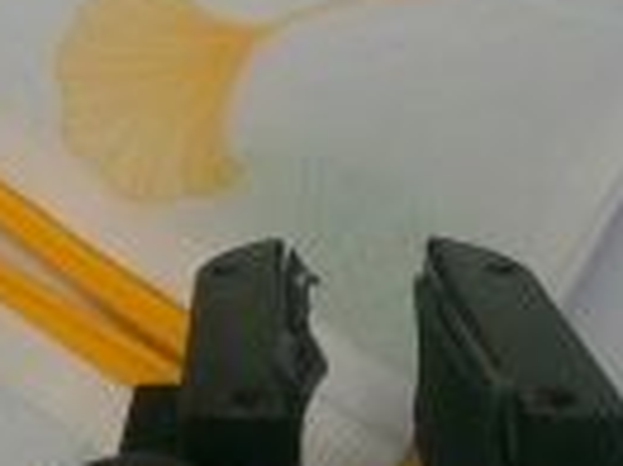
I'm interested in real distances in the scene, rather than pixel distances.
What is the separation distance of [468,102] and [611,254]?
27 mm

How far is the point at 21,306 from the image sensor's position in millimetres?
121

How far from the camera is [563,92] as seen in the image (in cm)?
13.9

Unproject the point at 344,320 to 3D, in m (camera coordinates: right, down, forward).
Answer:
(0.004, 0.010, 0.113)

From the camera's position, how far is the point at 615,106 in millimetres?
142

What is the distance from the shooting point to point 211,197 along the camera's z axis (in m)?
0.126

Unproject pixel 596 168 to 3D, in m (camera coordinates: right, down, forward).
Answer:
(0.037, -0.008, 0.135)

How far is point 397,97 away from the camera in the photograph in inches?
5.31

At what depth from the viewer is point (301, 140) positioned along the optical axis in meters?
0.128

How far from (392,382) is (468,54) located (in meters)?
0.054

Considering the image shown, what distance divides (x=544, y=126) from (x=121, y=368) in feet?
0.203

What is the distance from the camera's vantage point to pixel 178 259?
0.122 m

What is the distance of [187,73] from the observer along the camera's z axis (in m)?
0.140

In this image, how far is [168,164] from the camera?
0.131 metres

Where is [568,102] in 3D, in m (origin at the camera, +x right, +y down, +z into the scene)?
(0.033, -0.017, 0.137)
